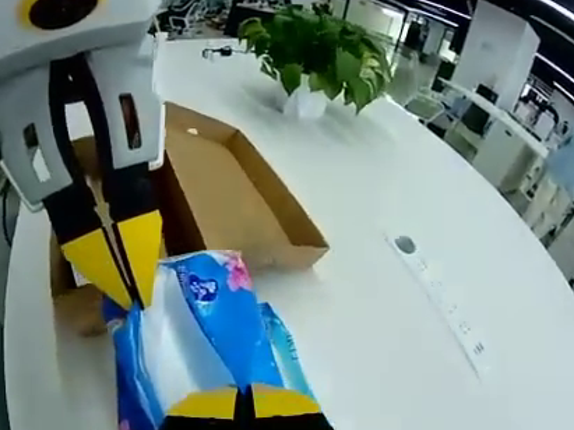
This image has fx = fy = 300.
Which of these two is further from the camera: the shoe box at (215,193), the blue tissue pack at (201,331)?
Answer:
The shoe box.
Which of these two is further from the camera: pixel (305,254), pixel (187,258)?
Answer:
Pixel (305,254).
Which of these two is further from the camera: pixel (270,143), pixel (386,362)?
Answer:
Pixel (270,143).
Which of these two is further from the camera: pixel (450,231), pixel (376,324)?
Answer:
Pixel (450,231).
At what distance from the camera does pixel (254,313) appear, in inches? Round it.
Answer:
Roughly 6 inches.
